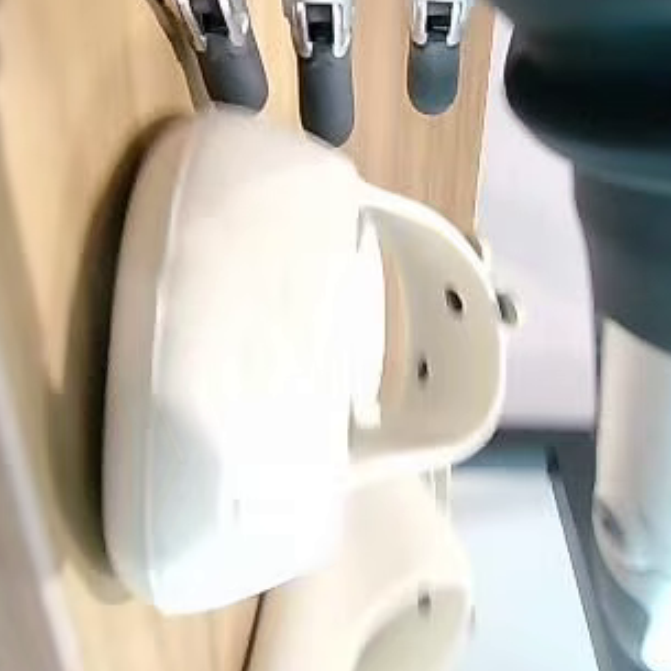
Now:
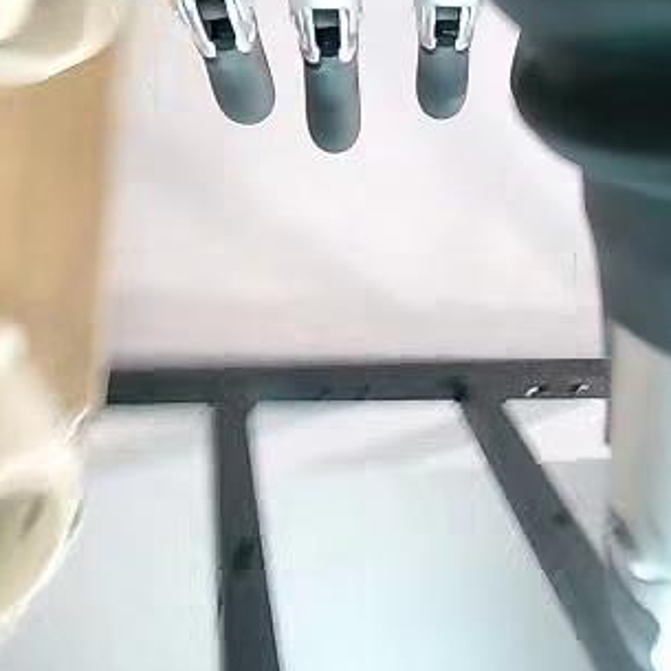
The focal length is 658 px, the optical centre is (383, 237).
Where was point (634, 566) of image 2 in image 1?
on the gripper
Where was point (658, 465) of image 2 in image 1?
on the gripper
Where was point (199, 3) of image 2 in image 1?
on the gripper
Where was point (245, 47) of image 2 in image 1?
on the gripper
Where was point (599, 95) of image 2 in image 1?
on the gripper
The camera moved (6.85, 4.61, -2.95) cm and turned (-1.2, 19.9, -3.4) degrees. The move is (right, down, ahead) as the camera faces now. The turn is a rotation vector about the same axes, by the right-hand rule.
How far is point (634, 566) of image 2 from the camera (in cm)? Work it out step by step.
Same point in image 1: it moves with the camera, so can't triangulate
Depth ≈ 8.3 cm
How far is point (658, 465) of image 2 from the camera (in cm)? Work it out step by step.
Same point in image 1: it moves with the camera, so can't triangulate
Depth ≈ 7.4 cm
